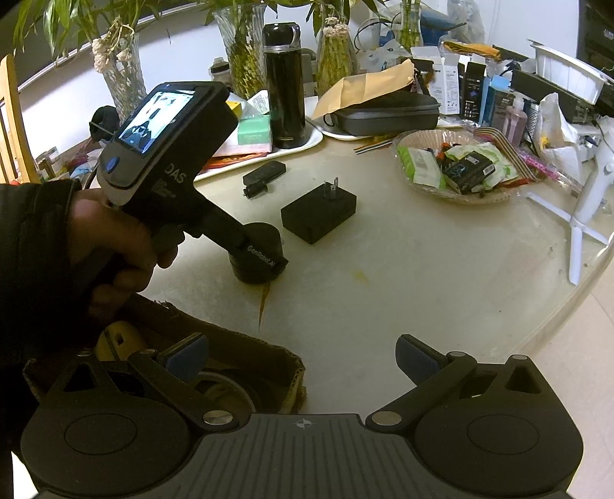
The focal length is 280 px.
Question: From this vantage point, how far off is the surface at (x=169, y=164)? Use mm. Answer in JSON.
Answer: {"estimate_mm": 127}

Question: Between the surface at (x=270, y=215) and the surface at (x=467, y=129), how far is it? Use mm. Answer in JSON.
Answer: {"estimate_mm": 494}

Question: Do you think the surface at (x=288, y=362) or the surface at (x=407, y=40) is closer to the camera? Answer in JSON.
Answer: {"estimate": "surface at (x=288, y=362)"}

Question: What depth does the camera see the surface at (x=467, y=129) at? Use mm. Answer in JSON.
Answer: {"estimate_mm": 515}

